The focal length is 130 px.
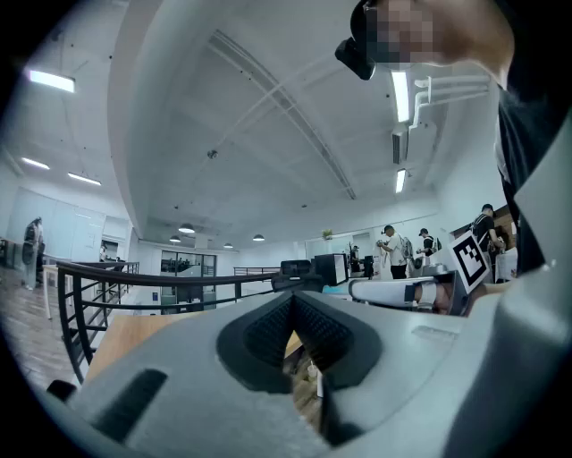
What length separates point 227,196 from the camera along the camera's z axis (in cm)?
473.9

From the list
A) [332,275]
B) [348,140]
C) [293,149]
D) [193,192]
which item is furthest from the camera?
[193,192]

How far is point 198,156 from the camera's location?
2.830 m

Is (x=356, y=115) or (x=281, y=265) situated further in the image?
(x=356, y=115)

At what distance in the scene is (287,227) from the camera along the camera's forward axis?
648.5 cm

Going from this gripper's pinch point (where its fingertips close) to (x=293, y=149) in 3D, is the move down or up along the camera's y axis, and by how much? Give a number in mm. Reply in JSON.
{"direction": "up", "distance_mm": 1991}

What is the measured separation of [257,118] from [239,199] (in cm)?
332.4

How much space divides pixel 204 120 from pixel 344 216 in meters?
5.583

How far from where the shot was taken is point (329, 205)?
5.873 meters

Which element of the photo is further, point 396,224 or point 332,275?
point 396,224

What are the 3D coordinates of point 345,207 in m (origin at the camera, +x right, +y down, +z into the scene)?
(2.334, -0.839, 5.573)

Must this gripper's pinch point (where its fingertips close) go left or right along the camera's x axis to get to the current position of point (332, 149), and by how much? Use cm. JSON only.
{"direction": "right", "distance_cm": 100.4}

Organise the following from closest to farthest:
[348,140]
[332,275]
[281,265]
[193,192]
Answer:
[281,265]
[332,275]
[348,140]
[193,192]

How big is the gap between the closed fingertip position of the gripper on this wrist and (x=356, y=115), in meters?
3.270

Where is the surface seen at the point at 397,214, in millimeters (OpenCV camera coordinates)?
(4143, -482, 4502)

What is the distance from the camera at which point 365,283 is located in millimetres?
153

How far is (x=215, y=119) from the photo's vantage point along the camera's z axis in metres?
2.071

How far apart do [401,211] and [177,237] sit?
10.223 meters

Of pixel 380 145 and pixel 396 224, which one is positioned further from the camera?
pixel 396 224

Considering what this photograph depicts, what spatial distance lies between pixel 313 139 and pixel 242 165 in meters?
2.011

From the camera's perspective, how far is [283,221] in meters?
6.645

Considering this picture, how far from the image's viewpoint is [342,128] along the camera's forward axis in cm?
243.5

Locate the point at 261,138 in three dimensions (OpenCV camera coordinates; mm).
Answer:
(-679, -2022, 2743)

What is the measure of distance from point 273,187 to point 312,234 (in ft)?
8.725

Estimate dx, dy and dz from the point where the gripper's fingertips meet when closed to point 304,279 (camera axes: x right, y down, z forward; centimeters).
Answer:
(12.3, 47.3, 117.8)

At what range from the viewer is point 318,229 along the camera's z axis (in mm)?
5867

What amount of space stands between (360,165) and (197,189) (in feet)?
17.459
